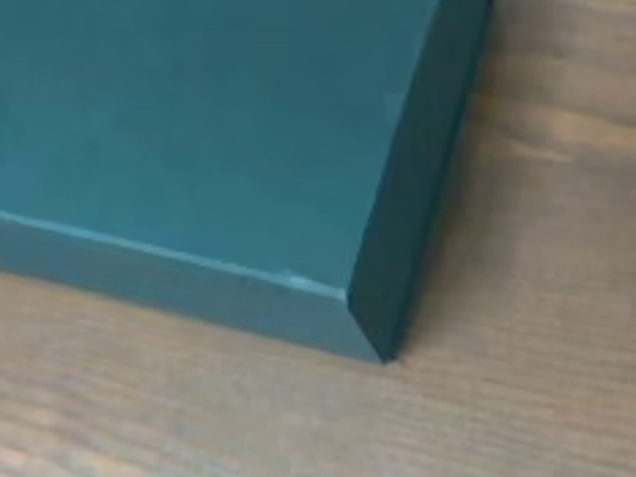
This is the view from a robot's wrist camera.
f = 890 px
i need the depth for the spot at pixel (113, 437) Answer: 37.1 cm
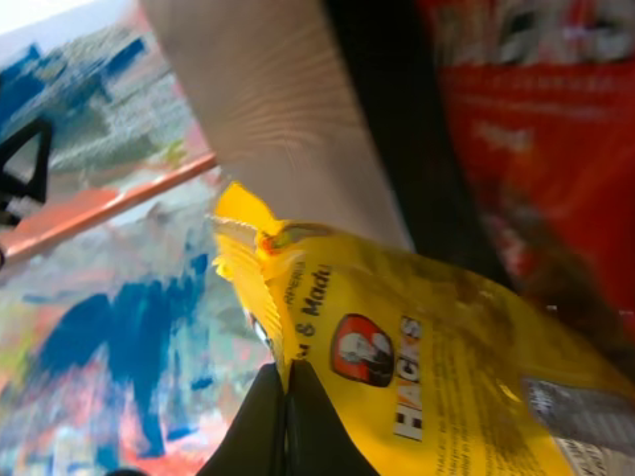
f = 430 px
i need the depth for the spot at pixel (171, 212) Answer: 107.1 cm
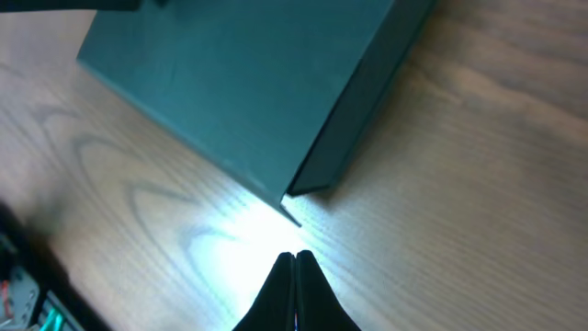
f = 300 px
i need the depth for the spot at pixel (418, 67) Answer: 22.0 cm
